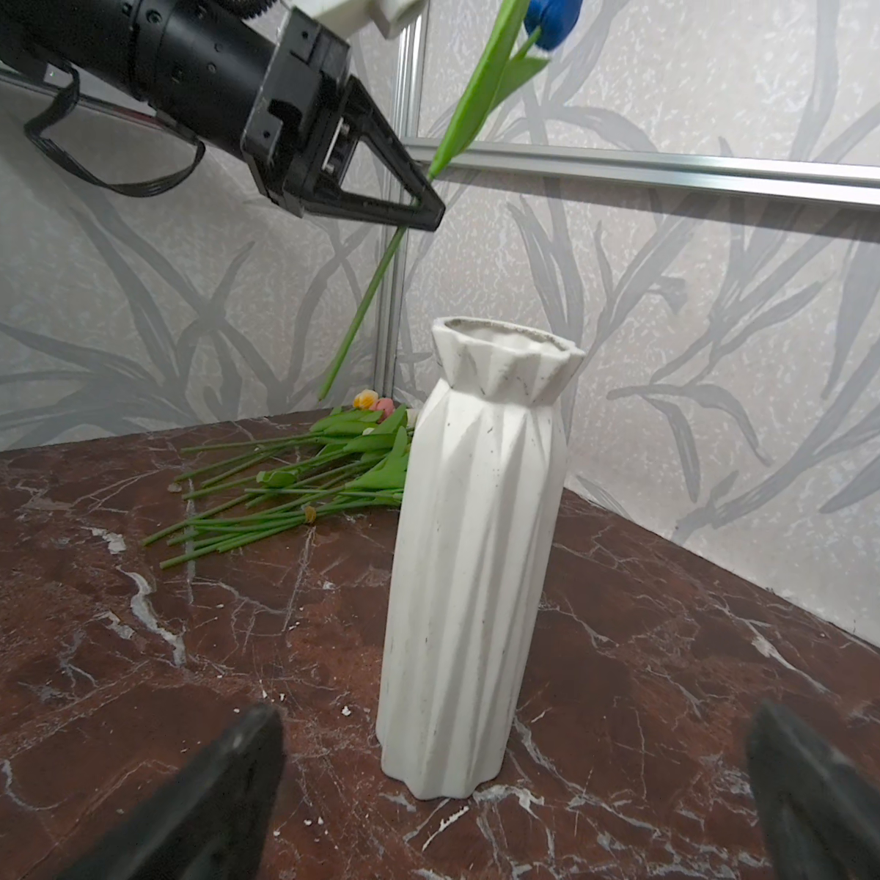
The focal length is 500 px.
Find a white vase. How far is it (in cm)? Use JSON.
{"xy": [485, 474], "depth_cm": 21.6}
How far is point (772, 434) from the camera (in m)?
0.563
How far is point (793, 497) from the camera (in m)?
0.559
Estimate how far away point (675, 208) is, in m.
0.590
